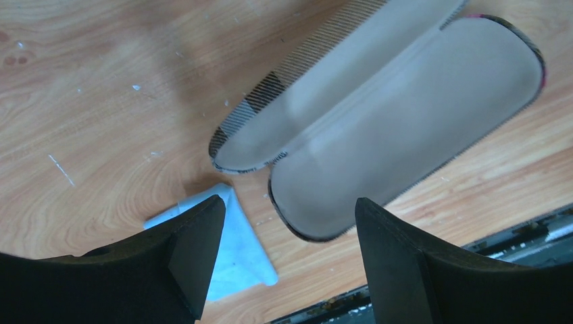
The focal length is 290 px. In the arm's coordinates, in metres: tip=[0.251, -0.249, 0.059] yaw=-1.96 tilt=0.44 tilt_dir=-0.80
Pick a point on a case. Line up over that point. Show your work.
Case: at (401, 94)
Where the gripper would land: (280, 167)
Error right in the picture ~ 0.074 m
Error up in the picture ~ 0.043 m
Picture right, in the arm's axes = (cos(yaw), sin(yaw)) = (cos(-1.96), sin(-1.96)) = (-0.379, -0.925)
Picture up, in the arm's axes = (-sin(yaw), cos(yaw)) = (0.925, -0.379)
Move = error right * picture right + error up * picture up = 0.074 * (-0.379, -0.925) + 0.043 * (0.925, -0.379) = (0.012, -0.085) m
Target = tip + move = (0.251, -0.249) + (0.012, -0.085) = (0.263, -0.334) m
Distance to move = sqrt(0.012**2 + (-0.085)**2) = 0.086 m
Lined up to begin with (within 0.02 m)? 0.086 >= 0.02, so no
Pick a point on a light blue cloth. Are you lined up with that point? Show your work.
Light blue cloth: at (243, 266)
Where the gripper would land: (280, 167)
Error right in the picture ~ -0.029 m
Error up in the picture ~ -0.094 m
Picture right, in the arm's axes = (cos(yaw), sin(yaw)) = (cos(-1.96), sin(-1.96)) = (-0.379, -0.925)
Picture up, in the arm's axes = (-sin(yaw), cos(yaw)) = (0.925, -0.379)
Move = error right * picture right + error up * picture up = -0.029 * (-0.379, -0.925) + (-0.094) * (0.925, -0.379) = (-0.076, 0.062) m
Target = tip + move = (0.251, -0.249) + (-0.076, 0.062) = (0.175, -0.187) m
Distance to move = sqrt((-0.076)**2 + 0.062**2) = 0.098 m
Lined up (within 0.02 m)? 0.098 >= 0.02, so no
